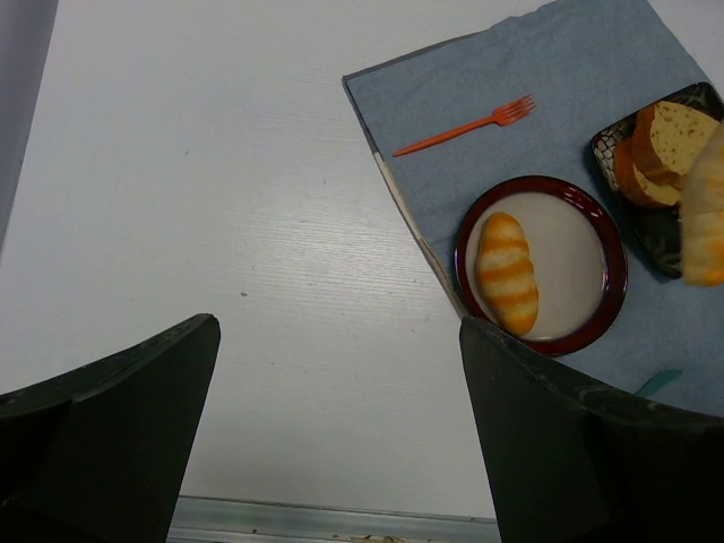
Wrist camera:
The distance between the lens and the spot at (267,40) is 52.1 centimetres.
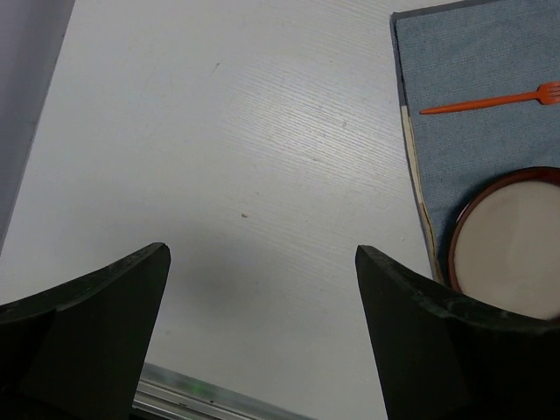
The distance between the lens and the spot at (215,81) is 38.3 centimetres.
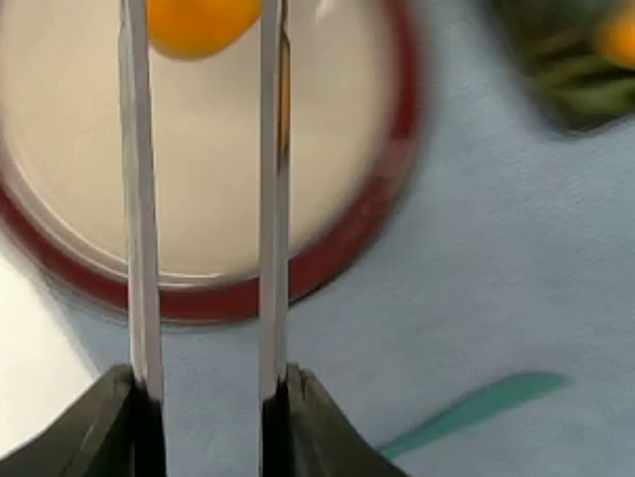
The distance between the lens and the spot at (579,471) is 37.8 centimetres.
